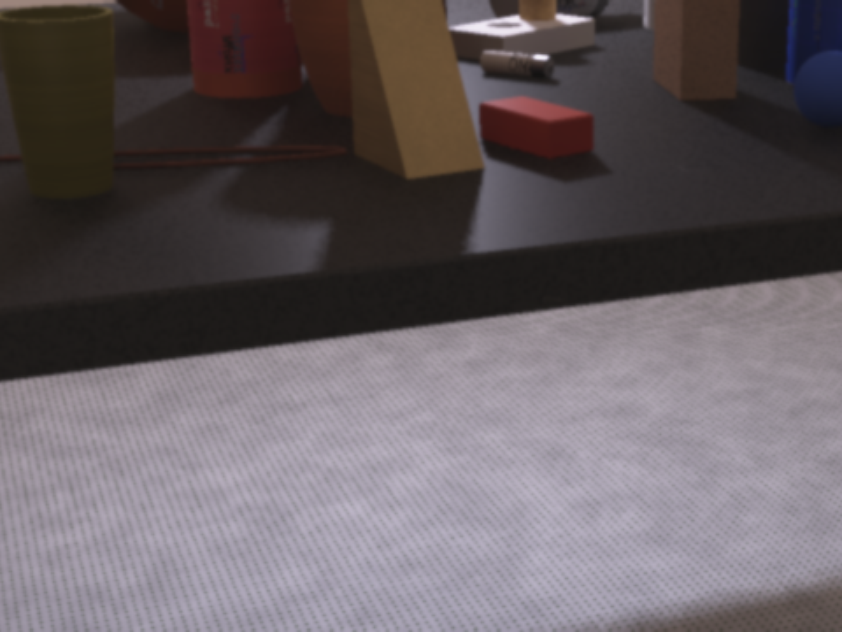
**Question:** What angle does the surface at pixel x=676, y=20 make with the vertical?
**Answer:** Roughly 0°.

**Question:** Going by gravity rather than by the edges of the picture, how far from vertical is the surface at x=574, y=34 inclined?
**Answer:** Roughly 1°.

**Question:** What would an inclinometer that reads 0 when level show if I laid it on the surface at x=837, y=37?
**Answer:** Roughly 90°.

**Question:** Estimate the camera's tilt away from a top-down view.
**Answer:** Roughly 71°.

